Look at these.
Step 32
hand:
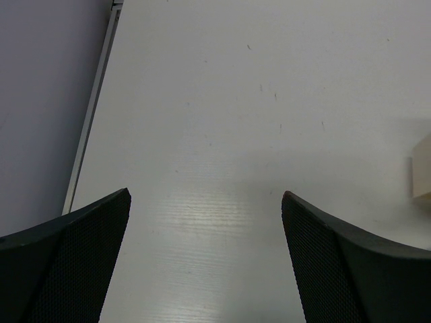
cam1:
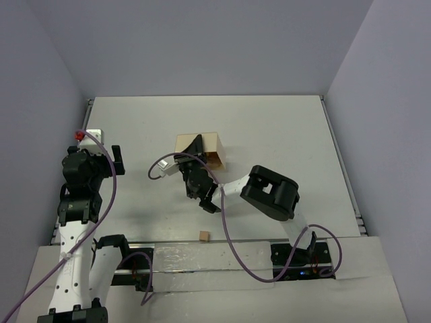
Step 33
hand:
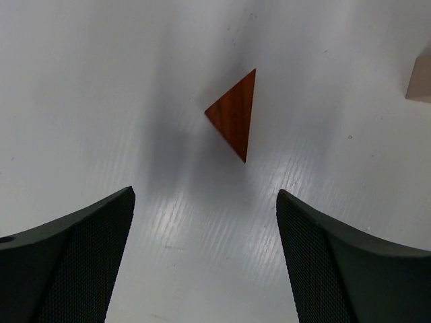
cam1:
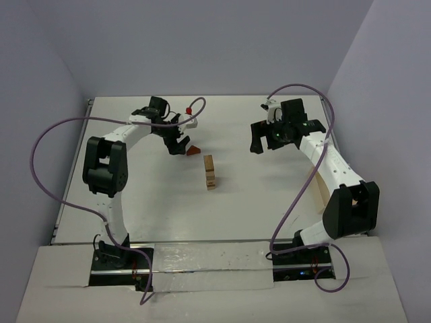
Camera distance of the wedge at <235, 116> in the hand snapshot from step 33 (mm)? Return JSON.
{"result_mm": 164}

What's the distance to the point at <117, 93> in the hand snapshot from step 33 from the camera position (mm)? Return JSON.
{"result_mm": 191}

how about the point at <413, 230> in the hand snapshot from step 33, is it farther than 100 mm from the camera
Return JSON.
{"result": true}

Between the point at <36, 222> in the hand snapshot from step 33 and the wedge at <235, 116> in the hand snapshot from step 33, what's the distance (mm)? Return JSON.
{"result_mm": 179}

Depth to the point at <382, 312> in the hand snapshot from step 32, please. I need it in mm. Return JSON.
{"result_mm": 62}

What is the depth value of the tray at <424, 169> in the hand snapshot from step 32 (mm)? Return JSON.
{"result_mm": 350}

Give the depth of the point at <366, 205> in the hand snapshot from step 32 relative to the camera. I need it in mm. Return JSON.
{"result_mm": 357}

